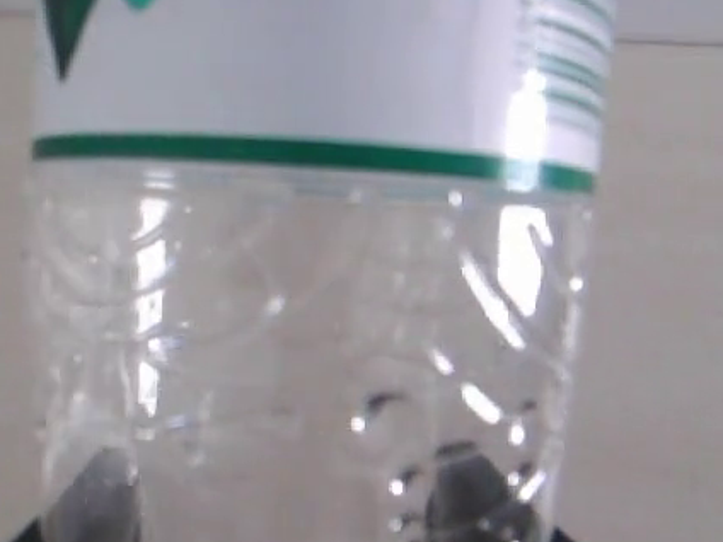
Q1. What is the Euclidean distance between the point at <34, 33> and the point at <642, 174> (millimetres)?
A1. 336

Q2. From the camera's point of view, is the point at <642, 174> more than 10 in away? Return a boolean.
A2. True

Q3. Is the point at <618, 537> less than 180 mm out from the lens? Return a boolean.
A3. False

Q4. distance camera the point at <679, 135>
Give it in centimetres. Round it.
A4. 50

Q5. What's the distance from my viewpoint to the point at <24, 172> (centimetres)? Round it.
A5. 41

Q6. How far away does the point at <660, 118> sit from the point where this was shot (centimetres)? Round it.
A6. 50

